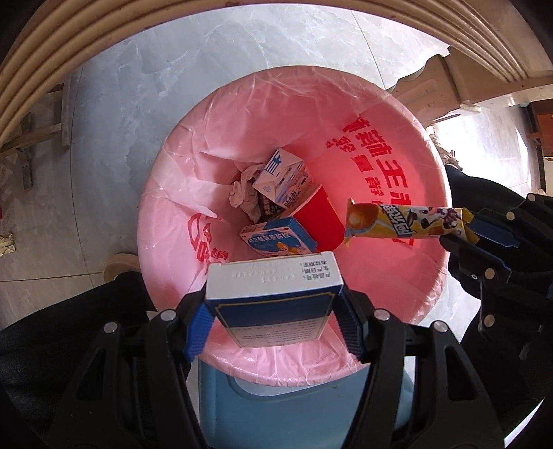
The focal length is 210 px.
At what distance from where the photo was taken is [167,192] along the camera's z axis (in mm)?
121

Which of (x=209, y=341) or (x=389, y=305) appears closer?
(x=209, y=341)

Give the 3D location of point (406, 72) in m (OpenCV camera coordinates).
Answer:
(0.367, -0.425, 0.405)

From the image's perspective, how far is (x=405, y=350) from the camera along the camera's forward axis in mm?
60

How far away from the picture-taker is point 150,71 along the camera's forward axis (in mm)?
322

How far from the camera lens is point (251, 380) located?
0.137 metres

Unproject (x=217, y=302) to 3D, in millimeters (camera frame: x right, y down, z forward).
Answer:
(-25, 34, 83)

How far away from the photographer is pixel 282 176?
268mm

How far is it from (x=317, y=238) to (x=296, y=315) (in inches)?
8.73

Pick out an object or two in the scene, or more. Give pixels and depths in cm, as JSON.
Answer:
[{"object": "blue box", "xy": [276, 238], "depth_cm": 30.6}, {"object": "pink bag", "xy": [179, 221], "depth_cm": 15.5}, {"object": "red cup", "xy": [318, 218], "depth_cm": 30.7}, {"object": "milk carton", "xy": [283, 180], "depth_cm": 26.9}]

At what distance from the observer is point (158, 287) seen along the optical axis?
0.395ft

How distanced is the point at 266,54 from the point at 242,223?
1.217ft

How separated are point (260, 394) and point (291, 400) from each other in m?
0.046

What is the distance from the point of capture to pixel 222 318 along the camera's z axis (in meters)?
0.095

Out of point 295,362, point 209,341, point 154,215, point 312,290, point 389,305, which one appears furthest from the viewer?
point 389,305

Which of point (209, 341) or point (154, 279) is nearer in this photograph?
point (154, 279)

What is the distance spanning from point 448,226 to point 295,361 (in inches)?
6.62

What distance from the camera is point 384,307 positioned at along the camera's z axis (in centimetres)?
19.2
